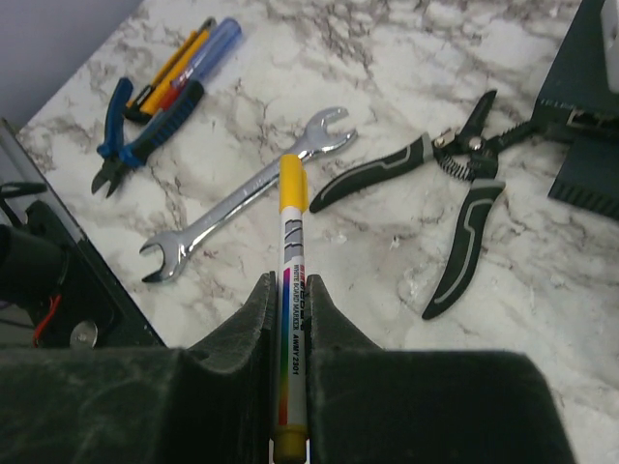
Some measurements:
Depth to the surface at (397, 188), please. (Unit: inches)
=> around 11 in
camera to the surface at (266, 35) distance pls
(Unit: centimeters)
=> around 39 cm
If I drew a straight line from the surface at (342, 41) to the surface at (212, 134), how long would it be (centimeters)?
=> around 15 cm
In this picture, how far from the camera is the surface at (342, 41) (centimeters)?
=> around 35 cm
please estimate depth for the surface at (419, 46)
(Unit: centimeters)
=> around 32 cm
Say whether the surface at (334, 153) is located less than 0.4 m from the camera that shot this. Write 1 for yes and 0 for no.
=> 1
